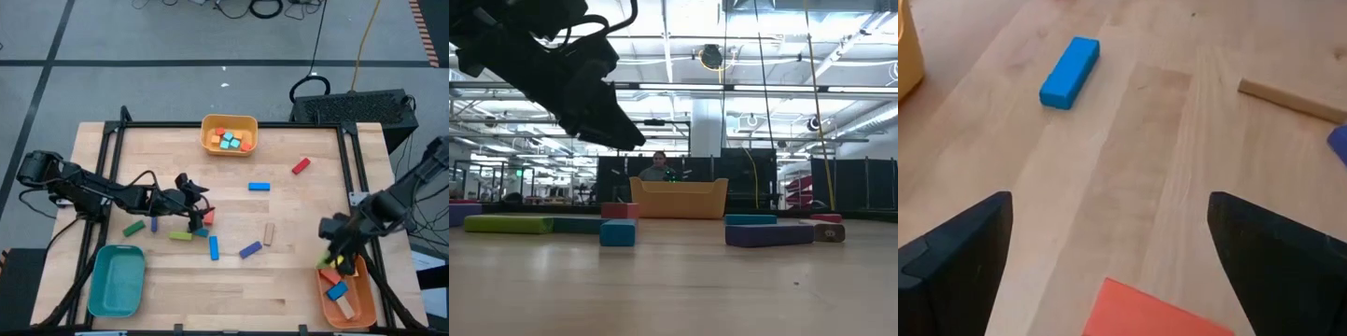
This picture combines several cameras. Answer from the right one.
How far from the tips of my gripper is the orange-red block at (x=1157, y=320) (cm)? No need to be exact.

8 centimeters.

